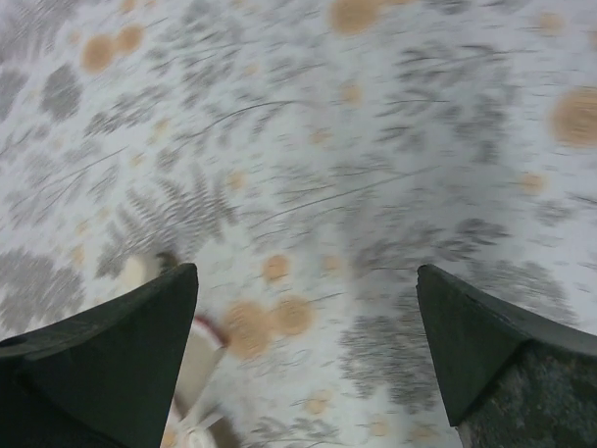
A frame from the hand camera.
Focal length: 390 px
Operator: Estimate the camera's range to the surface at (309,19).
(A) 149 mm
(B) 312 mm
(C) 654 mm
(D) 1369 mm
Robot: (B) 312 mm
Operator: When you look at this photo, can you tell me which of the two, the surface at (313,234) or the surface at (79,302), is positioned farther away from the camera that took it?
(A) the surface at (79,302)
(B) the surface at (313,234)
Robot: (A) the surface at (79,302)
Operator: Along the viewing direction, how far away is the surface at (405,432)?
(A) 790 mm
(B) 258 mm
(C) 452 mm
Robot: (B) 258 mm
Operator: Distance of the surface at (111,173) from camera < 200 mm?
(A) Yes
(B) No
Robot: (B) No
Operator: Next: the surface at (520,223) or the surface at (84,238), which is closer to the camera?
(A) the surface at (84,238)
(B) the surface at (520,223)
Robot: (B) the surface at (520,223)
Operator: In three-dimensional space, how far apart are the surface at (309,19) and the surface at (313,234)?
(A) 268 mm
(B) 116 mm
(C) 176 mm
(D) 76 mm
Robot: (C) 176 mm
